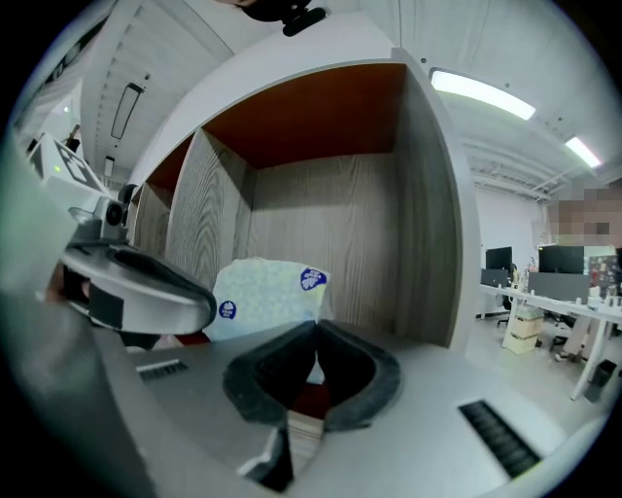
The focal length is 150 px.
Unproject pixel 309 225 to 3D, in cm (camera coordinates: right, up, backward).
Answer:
(-0.6, 3.2, -21.2)

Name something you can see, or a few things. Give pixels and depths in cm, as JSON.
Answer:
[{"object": "shelf", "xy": [330, 208], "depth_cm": 20.3}]

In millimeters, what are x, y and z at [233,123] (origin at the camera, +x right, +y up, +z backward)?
(-100, 156, -138)

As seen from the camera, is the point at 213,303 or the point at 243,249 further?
the point at 243,249

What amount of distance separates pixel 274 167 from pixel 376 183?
0.580ft

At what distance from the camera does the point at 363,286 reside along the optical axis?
180mm

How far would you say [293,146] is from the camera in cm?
19.1

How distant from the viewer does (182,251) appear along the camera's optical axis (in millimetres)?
137

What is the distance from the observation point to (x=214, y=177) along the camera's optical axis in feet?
0.559

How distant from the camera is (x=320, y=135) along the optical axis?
16.6cm

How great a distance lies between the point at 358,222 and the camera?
189mm

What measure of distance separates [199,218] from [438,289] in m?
0.243

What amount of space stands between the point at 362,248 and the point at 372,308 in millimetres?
80

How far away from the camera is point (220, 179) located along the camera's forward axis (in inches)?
7.08

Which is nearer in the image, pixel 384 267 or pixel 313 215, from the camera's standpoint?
pixel 384 267

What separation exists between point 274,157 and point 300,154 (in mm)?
45

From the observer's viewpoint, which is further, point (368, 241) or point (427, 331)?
point (368, 241)

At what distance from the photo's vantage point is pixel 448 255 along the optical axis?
6.1 centimetres
